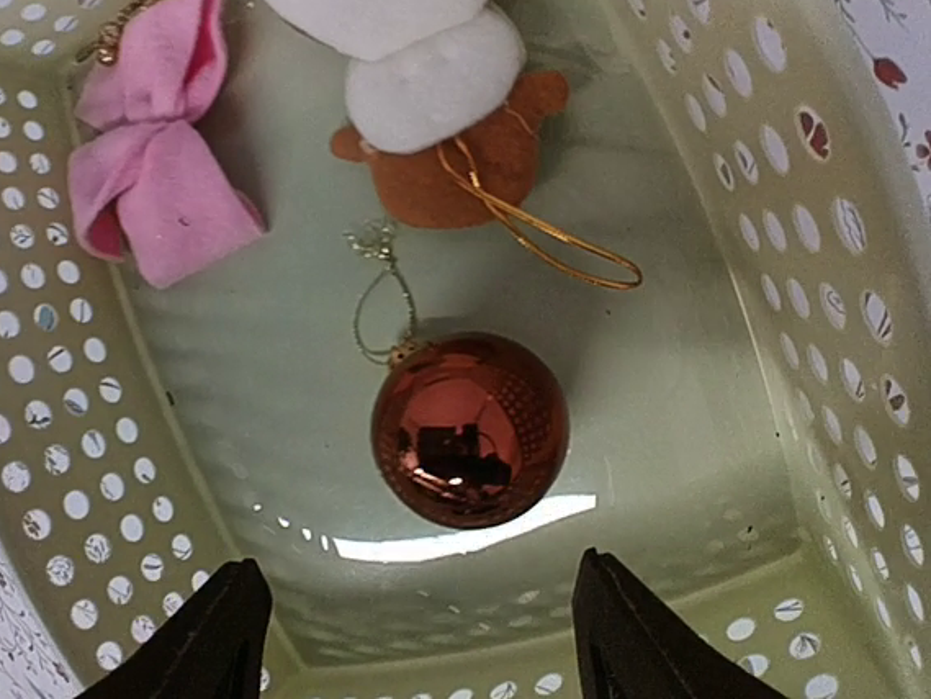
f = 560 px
Suppose a calibration error shifted a marker from the red ball to the pink bow. In which direction is the shift, left or right?
=> left
If a vertical crop line were drawn between the red ball and the pink bow, which side, left or right, should you keep to retain the pink bow?
=> left
In top-left-origin pixel coordinates, is the y of the pink bow minus the y of the red ball negative or positive?
=> negative
